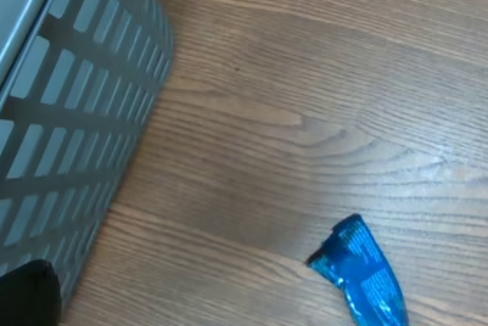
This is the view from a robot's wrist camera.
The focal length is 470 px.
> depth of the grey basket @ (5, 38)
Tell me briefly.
15 centimeters.
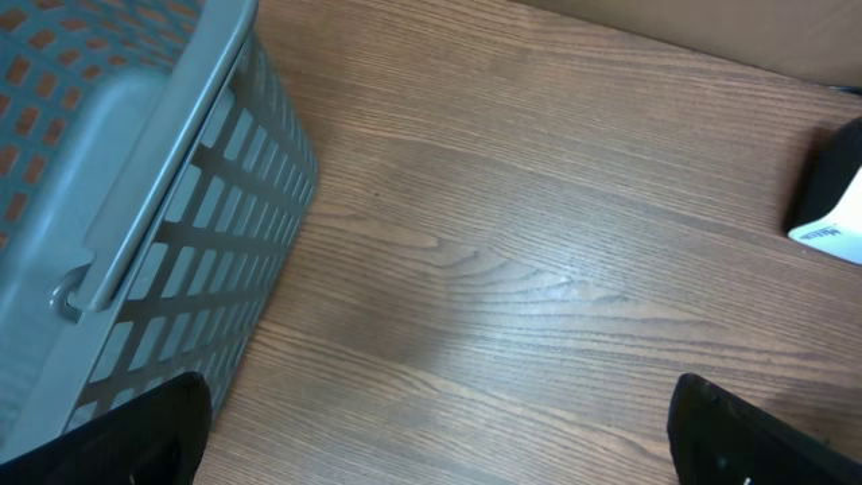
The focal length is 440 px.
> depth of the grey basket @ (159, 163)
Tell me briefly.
15 centimeters.
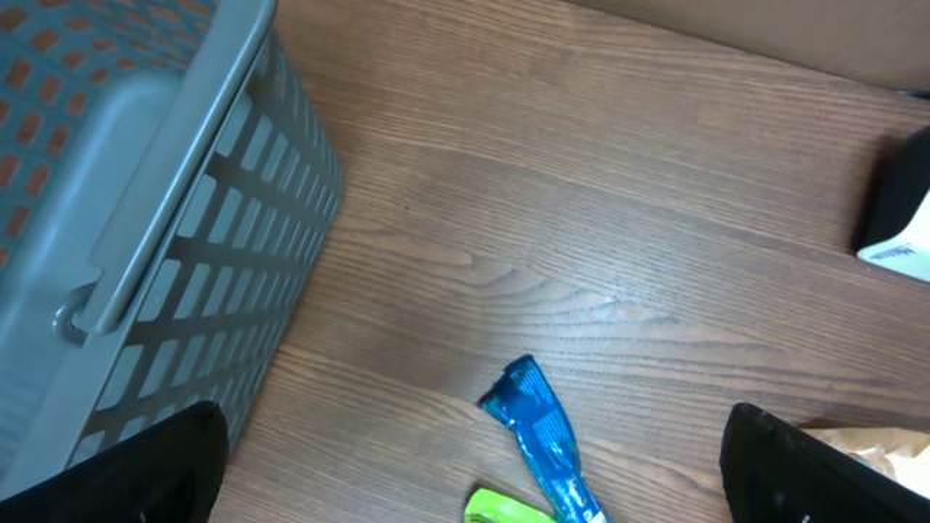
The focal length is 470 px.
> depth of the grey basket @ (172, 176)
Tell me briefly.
14 centimeters.
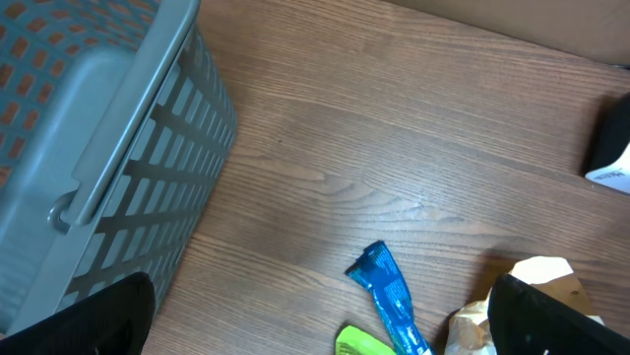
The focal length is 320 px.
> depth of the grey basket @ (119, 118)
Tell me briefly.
14 centimeters.
